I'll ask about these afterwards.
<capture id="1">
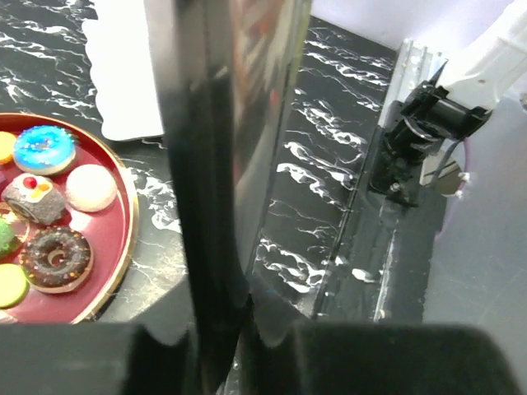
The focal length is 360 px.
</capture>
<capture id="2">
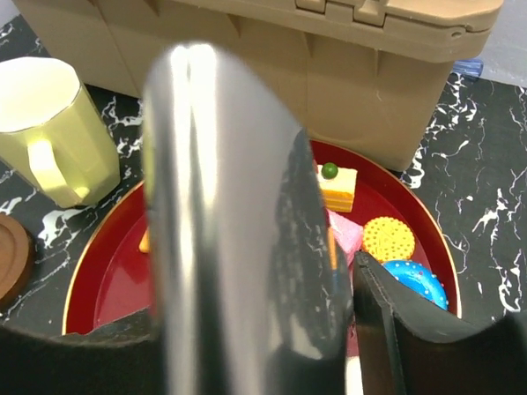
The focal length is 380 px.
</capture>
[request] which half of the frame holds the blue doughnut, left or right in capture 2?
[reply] Right.
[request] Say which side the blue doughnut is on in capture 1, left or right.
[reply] Left.
